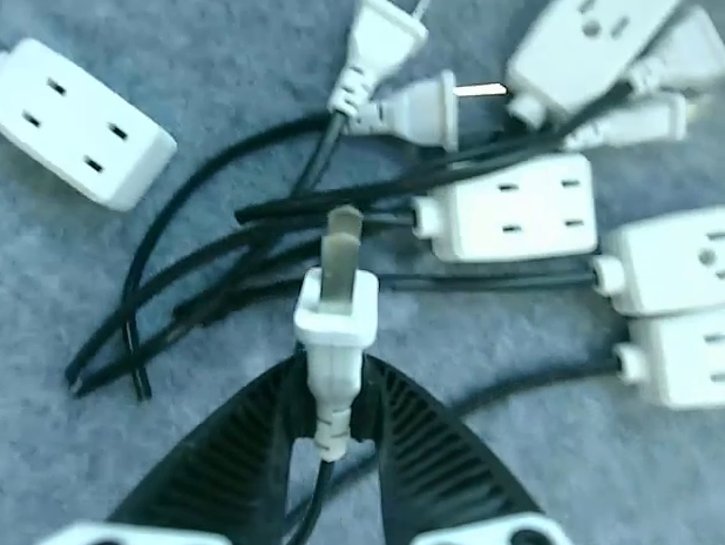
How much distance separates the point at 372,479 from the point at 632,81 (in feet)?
0.49

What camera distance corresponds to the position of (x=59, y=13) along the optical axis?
0.569 ft

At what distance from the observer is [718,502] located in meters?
0.18

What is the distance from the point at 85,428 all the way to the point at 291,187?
102 millimetres

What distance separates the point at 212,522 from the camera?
0.264ft

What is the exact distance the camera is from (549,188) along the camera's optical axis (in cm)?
15.6

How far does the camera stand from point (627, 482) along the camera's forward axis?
0.587 ft

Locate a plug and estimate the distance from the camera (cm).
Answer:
[337, 311], 10.4 cm

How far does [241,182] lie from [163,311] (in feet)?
0.16

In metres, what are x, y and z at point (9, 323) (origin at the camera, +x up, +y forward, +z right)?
(-0.016, 0.170, -0.112)

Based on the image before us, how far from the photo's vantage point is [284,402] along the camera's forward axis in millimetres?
108

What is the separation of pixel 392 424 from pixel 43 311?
128mm

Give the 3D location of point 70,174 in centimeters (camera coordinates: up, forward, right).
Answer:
(2.8, 15.3, -8.3)

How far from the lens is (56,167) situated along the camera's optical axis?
0.15 m

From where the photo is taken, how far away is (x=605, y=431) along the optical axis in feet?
0.59
